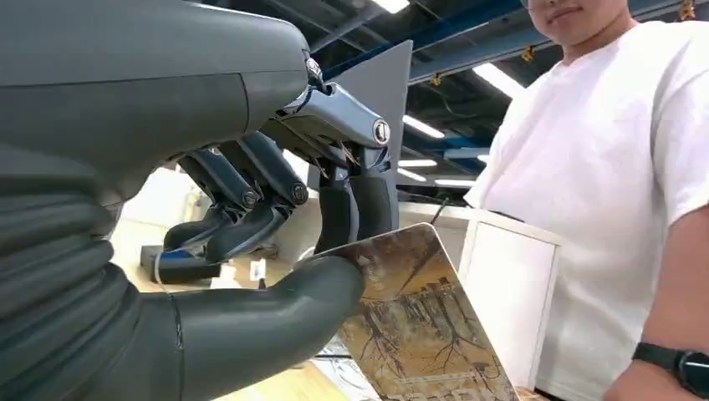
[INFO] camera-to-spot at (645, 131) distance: 499 millimetres
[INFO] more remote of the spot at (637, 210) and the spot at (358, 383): the spot at (637, 210)
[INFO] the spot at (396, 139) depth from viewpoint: 567 millimetres
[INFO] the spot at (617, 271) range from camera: 534 millimetres
